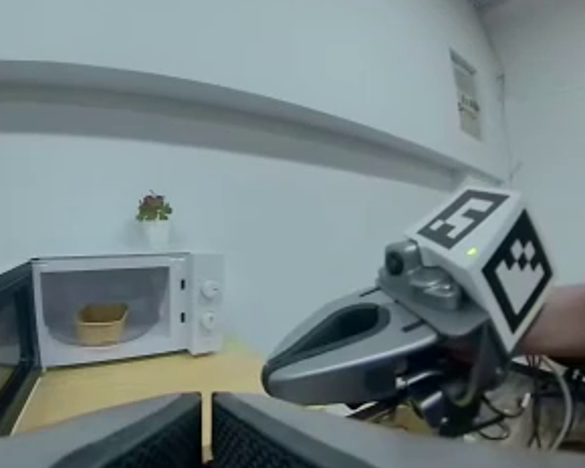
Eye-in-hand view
<question>How far off is point x=232, y=257 from whoever took this picture (metres)? Just the number.</question>
<answer>1.09</answer>
<question>Give me the depth of point x=460, y=128. Report lengths in metres. Just the number.</question>
<answer>1.92</answer>
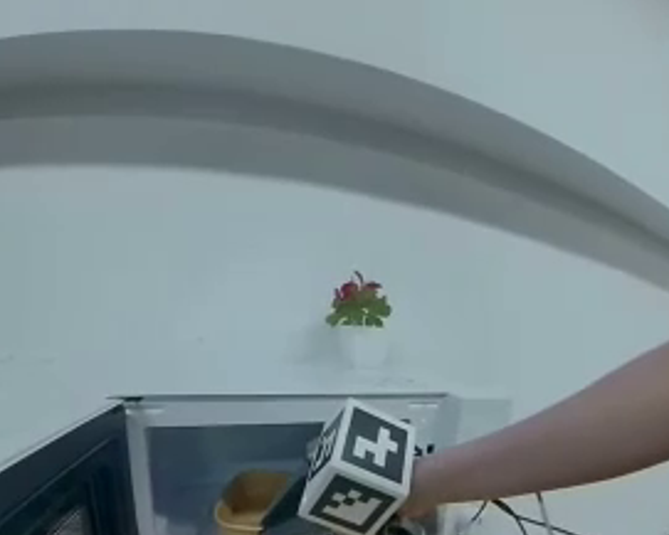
<question>How far off is point x=295, y=173 from whoever took this picture (metres)? Just the number.</question>
<answer>0.73</answer>
<question>Give me the depth of point x=280, y=139. Report lengths in metres. Just the number.</question>
<answer>0.73</answer>
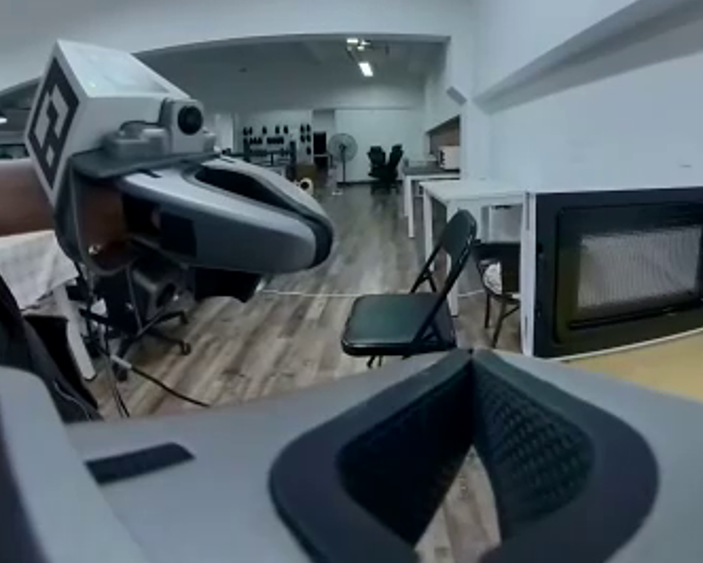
<question>How far off is point x=507, y=157 from whoever took this picture (metres)? Just the number.</question>
<answer>2.12</answer>
<question>Give me the depth of point x=329, y=159. Report lengths in metres. Just the number.</question>
<answer>4.67</answer>
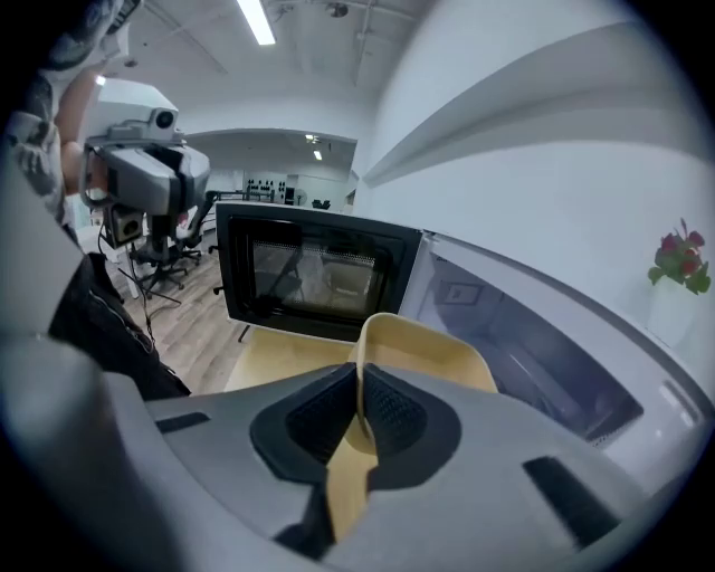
<question>How far off is the microwave door at pixel x=318, y=274 from whoever took this picture (metres)? Just the number.</question>
<answer>0.30</answer>
<question>Give me the depth of point x=515, y=304. Report lengths in metres. Just the number.</question>
<answer>0.31</answer>
